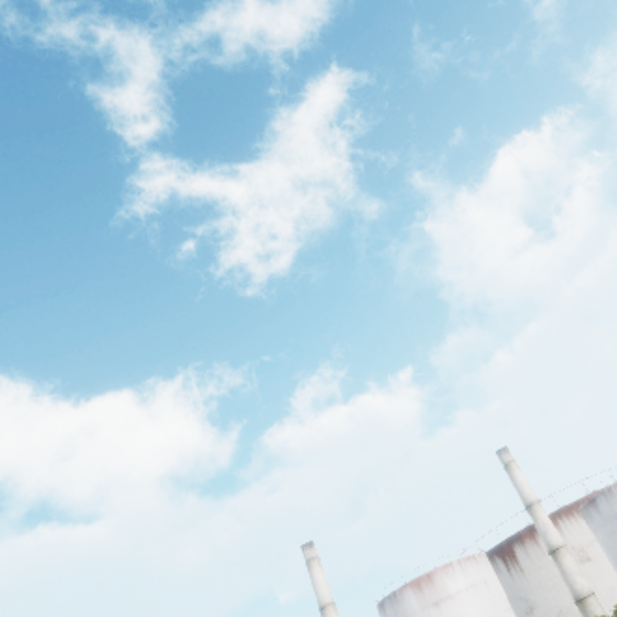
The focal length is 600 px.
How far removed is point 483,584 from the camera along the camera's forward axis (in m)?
60.4

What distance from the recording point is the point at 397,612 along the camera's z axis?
60946mm

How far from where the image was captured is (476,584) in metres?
60.0

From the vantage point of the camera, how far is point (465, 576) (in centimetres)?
6021

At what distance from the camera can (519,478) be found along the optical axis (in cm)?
6355

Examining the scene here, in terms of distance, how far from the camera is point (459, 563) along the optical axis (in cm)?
6096
